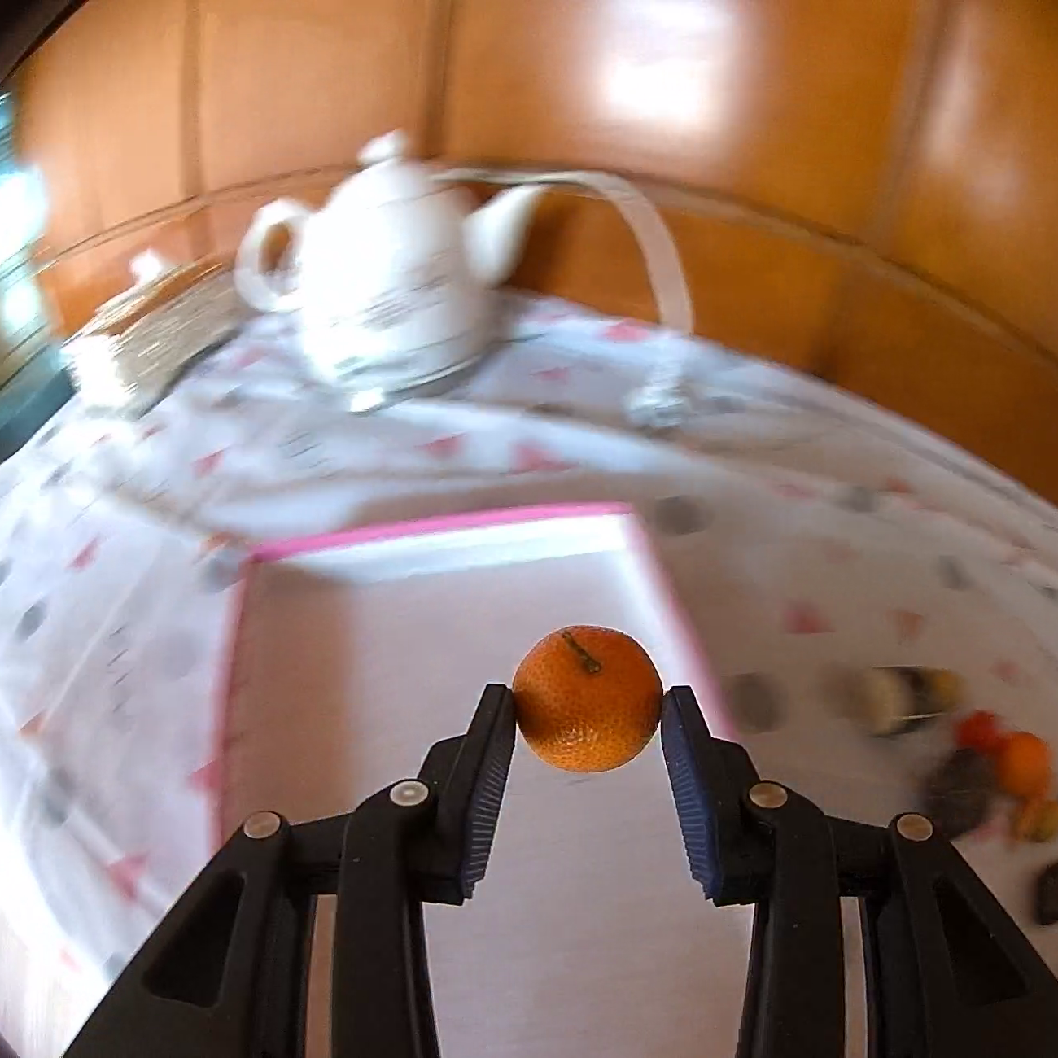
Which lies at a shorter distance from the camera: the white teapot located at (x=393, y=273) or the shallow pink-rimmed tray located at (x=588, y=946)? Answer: shallow pink-rimmed tray
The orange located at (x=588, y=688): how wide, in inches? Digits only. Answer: 1.3
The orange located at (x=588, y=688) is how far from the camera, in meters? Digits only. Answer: 0.105
